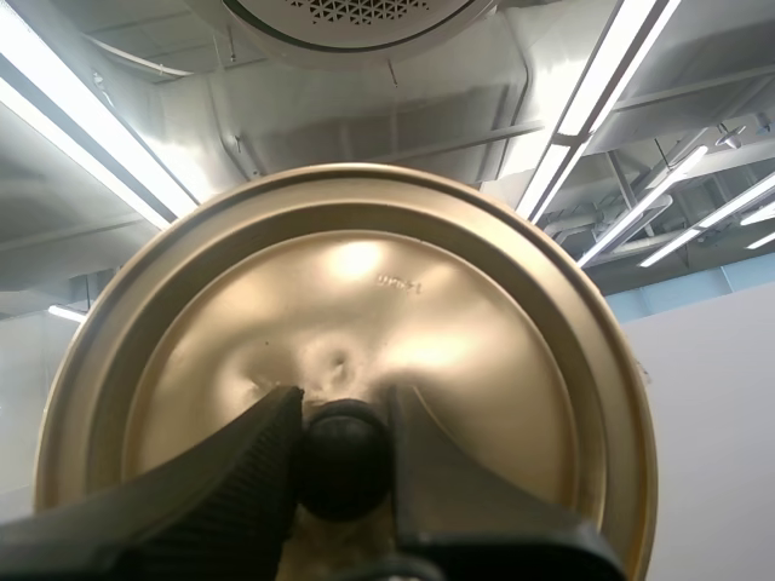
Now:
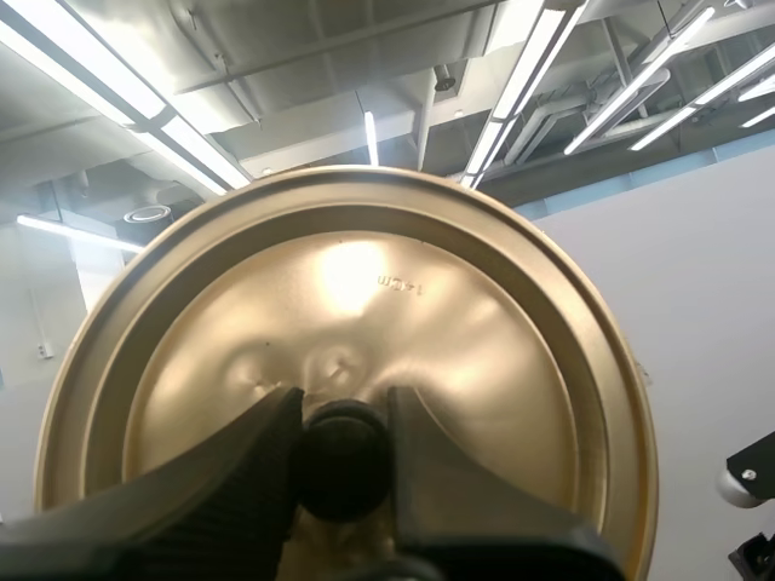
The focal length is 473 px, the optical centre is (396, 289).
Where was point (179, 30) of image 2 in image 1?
[225, 152]
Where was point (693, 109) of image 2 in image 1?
[698, 231]
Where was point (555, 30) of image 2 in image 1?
[563, 159]
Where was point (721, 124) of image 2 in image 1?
[726, 245]
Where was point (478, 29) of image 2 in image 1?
[492, 158]
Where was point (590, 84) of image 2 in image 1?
[597, 205]
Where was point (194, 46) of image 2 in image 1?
[236, 165]
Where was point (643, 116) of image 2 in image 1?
[650, 235]
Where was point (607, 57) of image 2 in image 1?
[611, 182]
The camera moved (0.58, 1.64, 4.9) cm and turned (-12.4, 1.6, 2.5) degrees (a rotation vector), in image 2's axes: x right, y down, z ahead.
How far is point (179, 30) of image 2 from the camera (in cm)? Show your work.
Same point in image 1: (225, 152)
Lens distortion: small
With the camera's turn undone = (225, 152) rotated by (12.4, -1.6, -2.5) degrees = (184, 38)
Disparity in y = 38 - 30 = 8 px, too small to triangulate
Depth by eye: about 189.7 cm
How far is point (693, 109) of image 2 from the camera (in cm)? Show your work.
Same point in image 1: (698, 231)
Lens distortion: small
With the camera's turn undone = (698, 231) rotated by (12.4, -1.6, -2.5) degrees = (690, 111)
Disparity in x = 690 - 693 = -3 px, too small to triangulate
Depth by eye: about 446.9 cm
